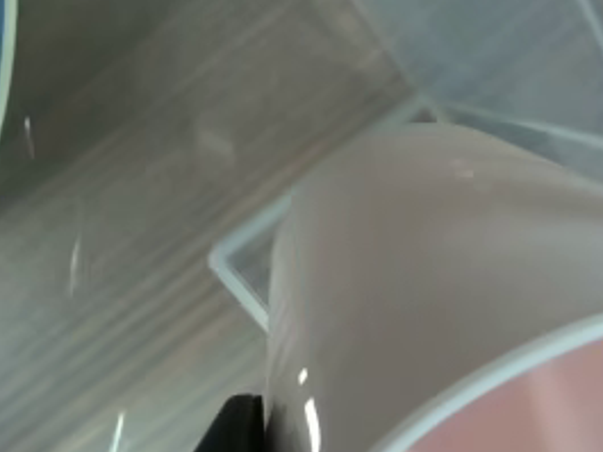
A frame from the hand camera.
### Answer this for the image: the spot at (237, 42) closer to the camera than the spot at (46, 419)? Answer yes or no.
Yes

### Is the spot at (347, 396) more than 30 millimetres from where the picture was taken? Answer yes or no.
Yes

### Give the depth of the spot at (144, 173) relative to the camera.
178 millimetres

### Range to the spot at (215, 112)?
175 millimetres

